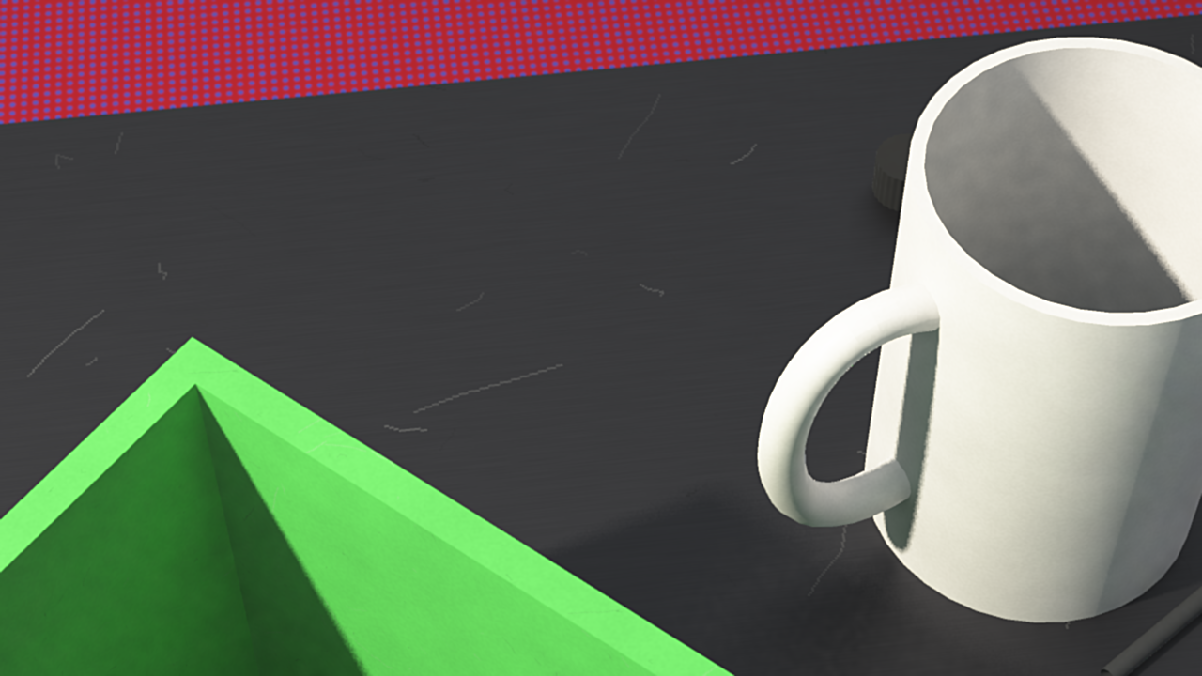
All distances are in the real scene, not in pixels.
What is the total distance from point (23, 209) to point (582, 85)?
0.494 ft

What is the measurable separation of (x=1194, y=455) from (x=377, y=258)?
0.214 metres

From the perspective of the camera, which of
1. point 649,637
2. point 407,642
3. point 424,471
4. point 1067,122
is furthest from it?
point 424,471

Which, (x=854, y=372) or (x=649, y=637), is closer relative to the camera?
(x=649, y=637)

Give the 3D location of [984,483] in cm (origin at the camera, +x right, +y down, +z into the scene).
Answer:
(8.2, 3.1, 53.2)

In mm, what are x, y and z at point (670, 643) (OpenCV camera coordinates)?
(12, 52, 426)

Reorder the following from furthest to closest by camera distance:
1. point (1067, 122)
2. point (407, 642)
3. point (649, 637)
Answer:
point (1067, 122) → point (407, 642) → point (649, 637)

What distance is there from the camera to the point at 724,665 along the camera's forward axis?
1.840 feet

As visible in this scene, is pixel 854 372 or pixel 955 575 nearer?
pixel 955 575

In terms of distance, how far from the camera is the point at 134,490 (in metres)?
0.460

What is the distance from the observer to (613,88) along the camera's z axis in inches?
26.34

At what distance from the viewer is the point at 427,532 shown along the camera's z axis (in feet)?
1.446

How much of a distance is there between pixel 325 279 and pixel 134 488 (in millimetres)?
175

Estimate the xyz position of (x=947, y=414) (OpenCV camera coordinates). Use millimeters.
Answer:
(73, 16, 524)

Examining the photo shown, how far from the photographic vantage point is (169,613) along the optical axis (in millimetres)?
495

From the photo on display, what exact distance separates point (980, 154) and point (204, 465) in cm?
18.4

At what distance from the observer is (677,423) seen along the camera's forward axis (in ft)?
1.974

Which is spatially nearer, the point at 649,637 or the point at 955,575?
the point at 649,637

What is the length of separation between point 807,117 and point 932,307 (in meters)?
0.167

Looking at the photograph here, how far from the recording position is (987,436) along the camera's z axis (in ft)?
1.705

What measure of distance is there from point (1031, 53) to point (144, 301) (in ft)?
0.767

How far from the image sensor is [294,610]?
0.506 meters

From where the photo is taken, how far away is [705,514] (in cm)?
58.6
